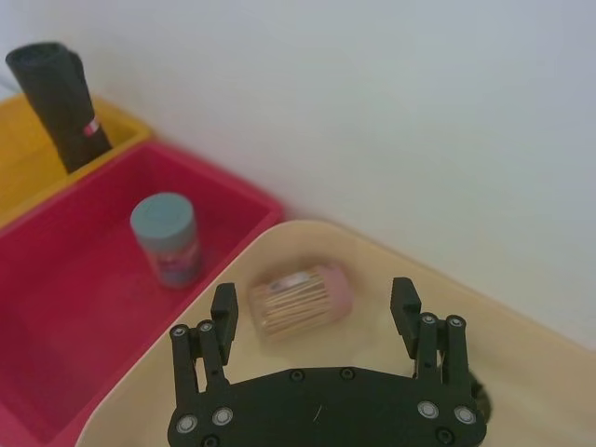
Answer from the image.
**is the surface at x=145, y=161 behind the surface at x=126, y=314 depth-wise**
yes

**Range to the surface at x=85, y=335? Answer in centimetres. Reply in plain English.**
The distance from the camera to the surface at x=85, y=335 is 31.0 cm.

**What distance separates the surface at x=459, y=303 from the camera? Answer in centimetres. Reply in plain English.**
Looking through the camera, the surface at x=459, y=303 is about 27.8 cm away.

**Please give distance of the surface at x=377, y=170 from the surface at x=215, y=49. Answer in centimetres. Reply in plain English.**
The estimated distance from the surface at x=215, y=49 to the surface at x=377, y=170 is 16.0 cm.

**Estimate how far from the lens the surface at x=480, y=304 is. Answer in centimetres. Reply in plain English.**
The z-distance from the camera to the surface at x=480, y=304 is 26.9 cm.

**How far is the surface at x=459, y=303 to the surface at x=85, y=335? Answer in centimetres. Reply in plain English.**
The distance of the surface at x=459, y=303 from the surface at x=85, y=335 is about 30.9 cm.

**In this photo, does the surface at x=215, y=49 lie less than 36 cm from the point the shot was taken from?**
yes

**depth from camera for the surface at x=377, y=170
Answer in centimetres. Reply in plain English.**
Seen from the camera, the surface at x=377, y=170 lies at a depth of 26.7 cm.

